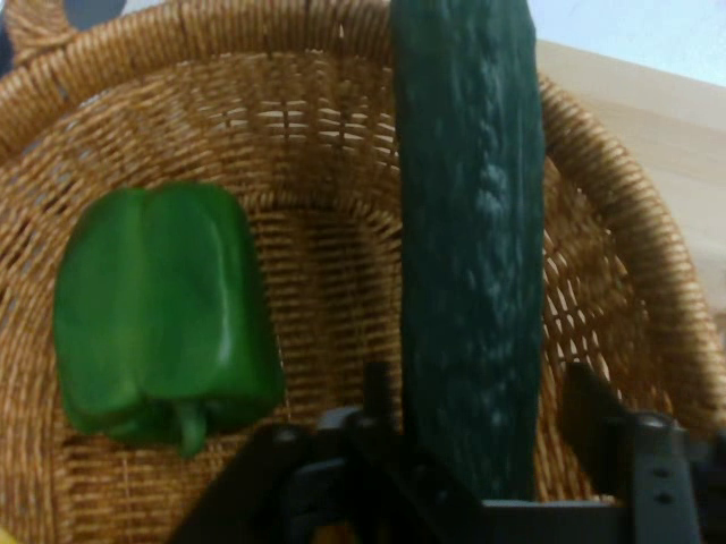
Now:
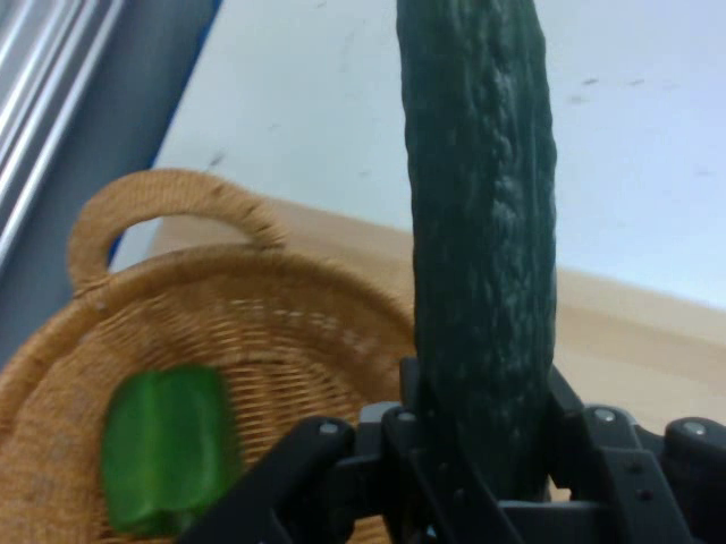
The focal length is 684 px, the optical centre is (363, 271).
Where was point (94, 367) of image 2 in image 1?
[55, 195]
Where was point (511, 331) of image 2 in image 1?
moved
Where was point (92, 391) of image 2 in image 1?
[52, 231]
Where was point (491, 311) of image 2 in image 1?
moved
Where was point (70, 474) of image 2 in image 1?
[19, 350]
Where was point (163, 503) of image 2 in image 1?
[153, 386]
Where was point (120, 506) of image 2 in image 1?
[85, 388]
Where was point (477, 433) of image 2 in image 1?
moved
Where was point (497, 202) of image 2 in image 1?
moved
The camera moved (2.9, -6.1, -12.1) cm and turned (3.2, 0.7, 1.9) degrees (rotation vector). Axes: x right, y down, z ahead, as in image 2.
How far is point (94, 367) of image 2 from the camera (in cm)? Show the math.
Match in image 1: (55, 195)
Lens distortion: small
With the camera's turn undone = (55, 195) rotated by (-3.2, -0.7, -1.9) degrees = (44, 244)
Shift in y = 244 - 367 = -123 px
Pixels from centre = 244 - 271 = -27 px
Depth = (focal length * move down - pixels from centre * move ahead) / shift = (684 * (-6.1) - (-27) * (-12.1)) / (-123) = (-4172.4 - 326.7) / (-123) = -4499.1 / (-123) = 36.6 cm
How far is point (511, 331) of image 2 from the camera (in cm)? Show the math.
Match in image 1: it moved, so can't triangulate
Estimated depth ≈ 14.2 cm
